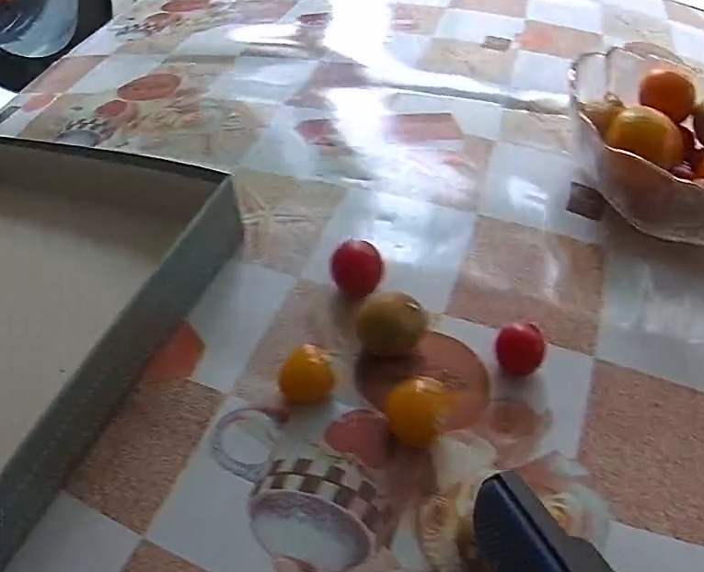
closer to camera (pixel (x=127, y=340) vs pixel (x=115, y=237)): pixel (x=127, y=340)
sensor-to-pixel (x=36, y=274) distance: 26 centimeters
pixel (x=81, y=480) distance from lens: 19 centimeters
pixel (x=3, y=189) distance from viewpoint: 31 centimeters
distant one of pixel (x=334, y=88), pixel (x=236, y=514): pixel (x=334, y=88)
